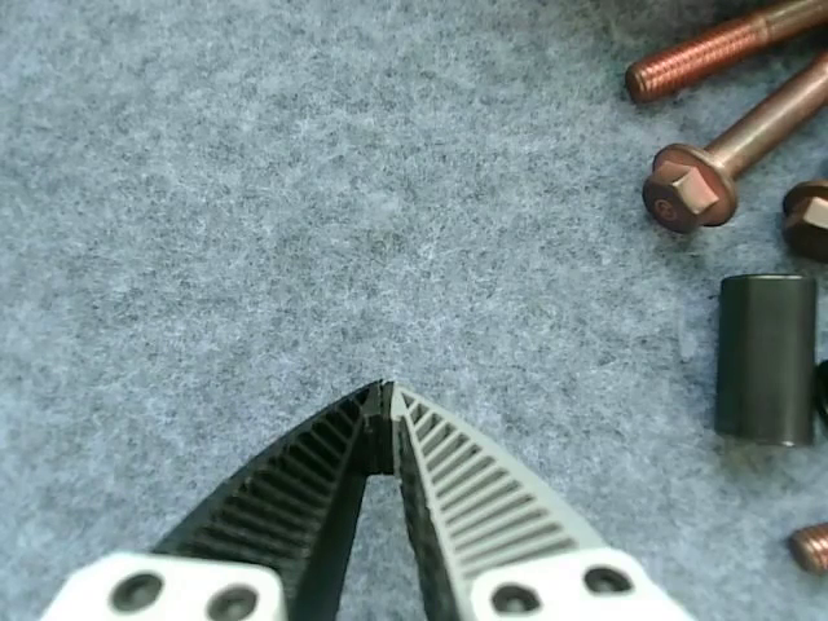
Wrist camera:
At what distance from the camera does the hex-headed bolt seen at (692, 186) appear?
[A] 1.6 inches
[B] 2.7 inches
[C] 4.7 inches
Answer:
[C] 4.7 inches
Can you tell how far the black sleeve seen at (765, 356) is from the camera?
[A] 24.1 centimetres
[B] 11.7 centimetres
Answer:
[B] 11.7 centimetres
